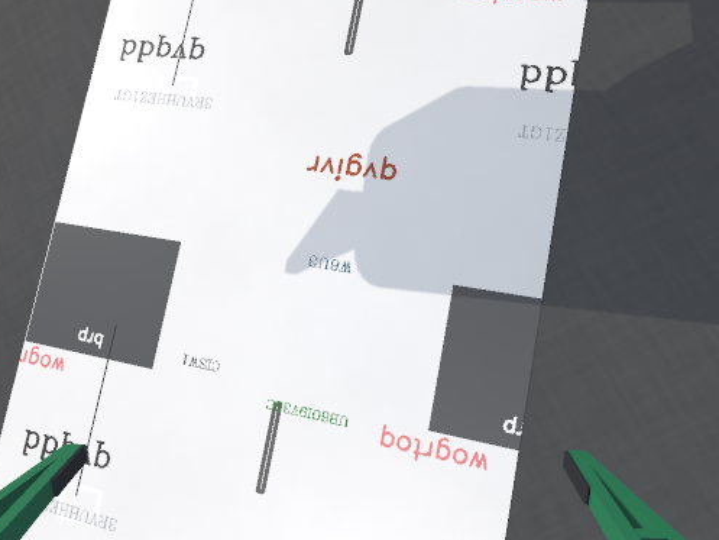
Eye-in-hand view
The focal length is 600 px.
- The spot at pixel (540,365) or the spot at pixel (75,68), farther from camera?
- The spot at pixel (75,68)
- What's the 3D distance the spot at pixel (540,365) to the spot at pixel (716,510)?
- 69 mm
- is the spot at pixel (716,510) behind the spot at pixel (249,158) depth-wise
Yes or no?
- No
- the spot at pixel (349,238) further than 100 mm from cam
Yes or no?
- Yes
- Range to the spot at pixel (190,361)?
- 242 mm
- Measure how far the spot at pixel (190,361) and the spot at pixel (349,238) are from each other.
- 81 mm
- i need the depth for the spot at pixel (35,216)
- 270 mm
